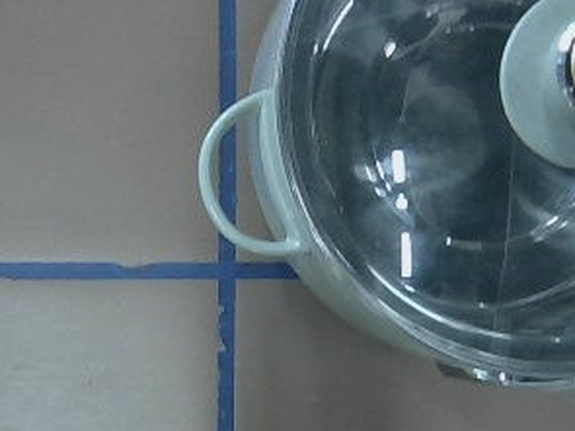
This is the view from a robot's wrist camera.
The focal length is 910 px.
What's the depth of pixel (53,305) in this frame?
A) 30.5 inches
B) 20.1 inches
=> B
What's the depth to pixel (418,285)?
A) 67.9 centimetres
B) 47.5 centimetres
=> B
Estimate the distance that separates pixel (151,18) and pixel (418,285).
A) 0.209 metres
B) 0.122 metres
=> A
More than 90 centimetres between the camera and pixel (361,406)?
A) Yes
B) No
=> B
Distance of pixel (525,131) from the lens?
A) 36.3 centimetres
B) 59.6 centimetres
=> A
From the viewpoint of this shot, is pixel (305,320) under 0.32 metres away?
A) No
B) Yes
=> A
